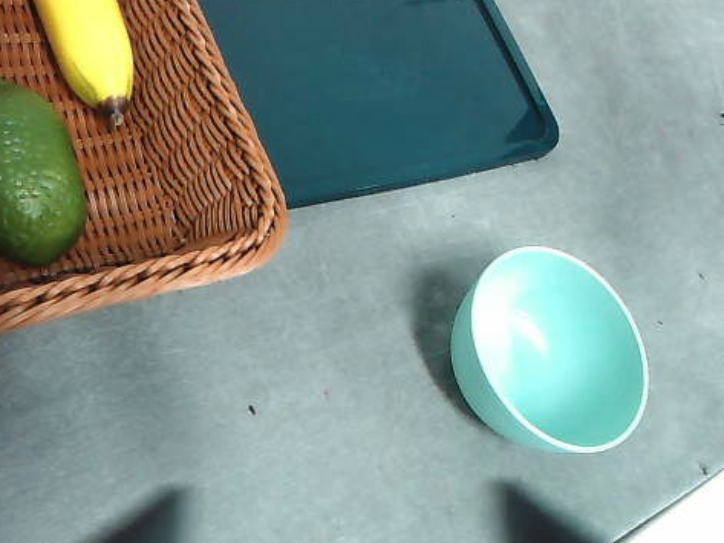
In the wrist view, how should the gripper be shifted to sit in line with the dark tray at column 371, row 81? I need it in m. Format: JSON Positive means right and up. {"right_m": 0.017, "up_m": 0.066}
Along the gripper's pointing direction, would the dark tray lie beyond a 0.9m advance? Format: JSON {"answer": false}
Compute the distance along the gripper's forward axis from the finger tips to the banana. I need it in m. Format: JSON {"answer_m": 0.261}
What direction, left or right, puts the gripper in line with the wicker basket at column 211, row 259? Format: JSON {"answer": "left"}
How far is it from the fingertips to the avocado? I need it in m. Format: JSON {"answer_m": 0.232}
